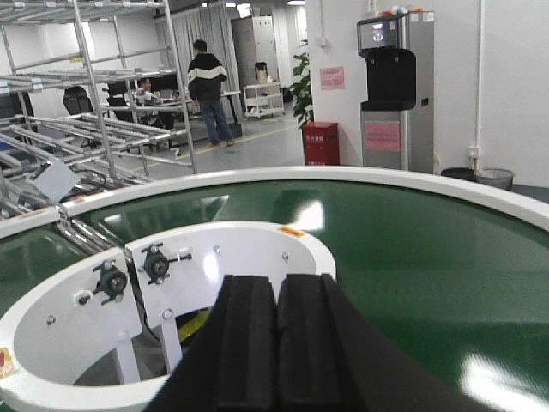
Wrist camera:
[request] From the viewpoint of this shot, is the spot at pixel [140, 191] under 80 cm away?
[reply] Nope
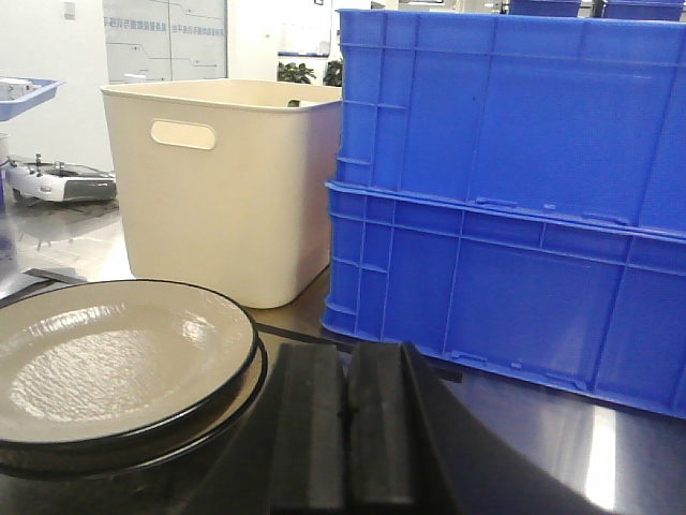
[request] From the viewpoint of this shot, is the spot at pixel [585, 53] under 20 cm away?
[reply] Nope
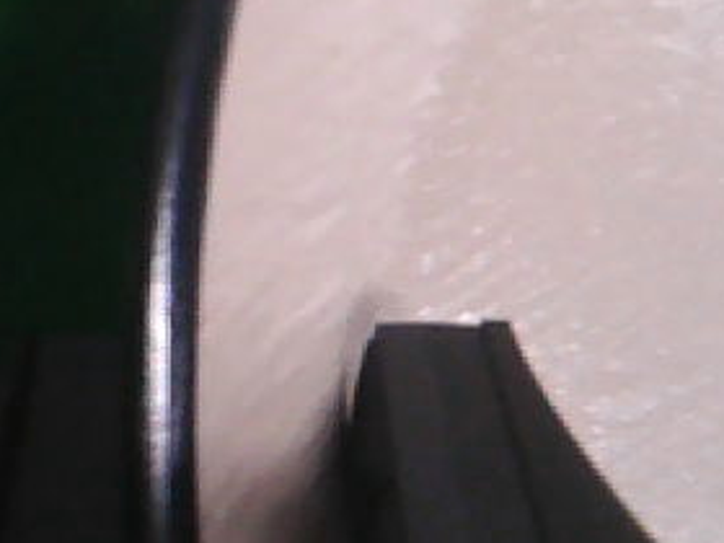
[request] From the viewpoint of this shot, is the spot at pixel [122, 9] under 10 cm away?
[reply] Nope
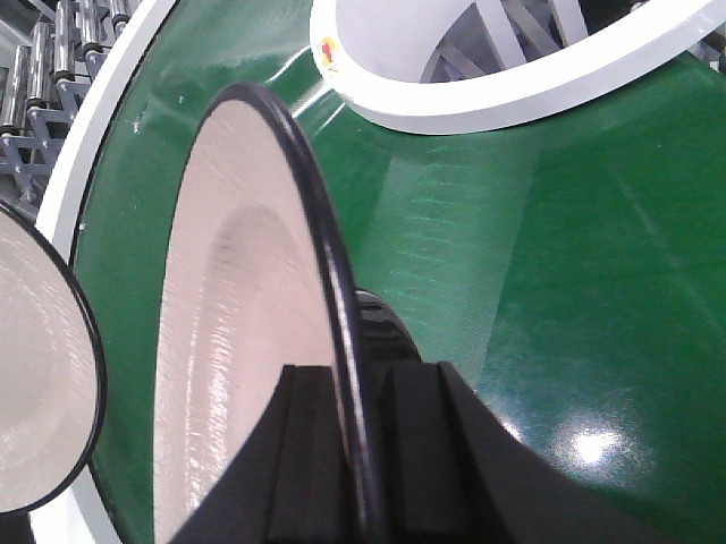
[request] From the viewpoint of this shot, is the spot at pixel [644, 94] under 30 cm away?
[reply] Nope
